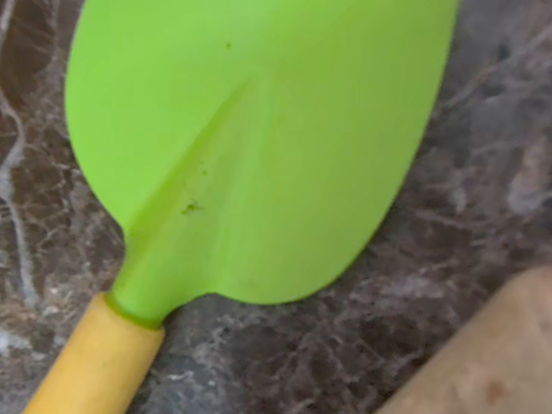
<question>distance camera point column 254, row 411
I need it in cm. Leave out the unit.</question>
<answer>11.0</answer>
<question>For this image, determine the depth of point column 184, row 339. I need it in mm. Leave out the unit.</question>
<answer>115</answer>
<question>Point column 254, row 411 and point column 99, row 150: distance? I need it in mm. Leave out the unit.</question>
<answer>64</answer>
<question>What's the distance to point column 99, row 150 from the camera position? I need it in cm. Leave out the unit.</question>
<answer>11.2</answer>
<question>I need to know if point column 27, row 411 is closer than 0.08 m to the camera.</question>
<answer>no</answer>
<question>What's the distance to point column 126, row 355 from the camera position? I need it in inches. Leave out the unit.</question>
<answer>4.0</answer>
